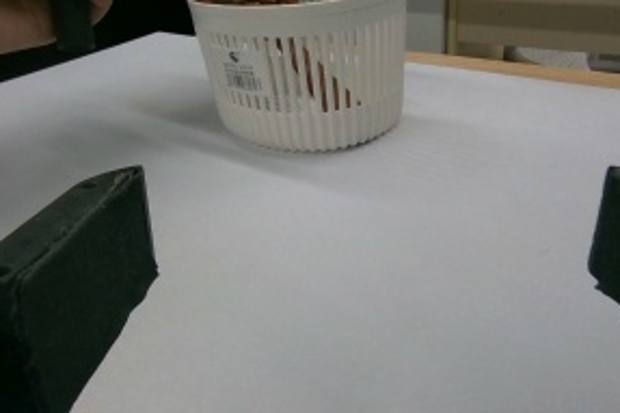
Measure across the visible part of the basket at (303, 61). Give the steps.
Actual span ≈ 14.2 cm
Edges: (203, 57), (404, 0)
Apparent span = √((404 - 203)² + (57 - 0)²) = 209 px
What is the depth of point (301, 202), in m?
0.274
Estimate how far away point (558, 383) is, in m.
0.161
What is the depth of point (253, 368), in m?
0.178
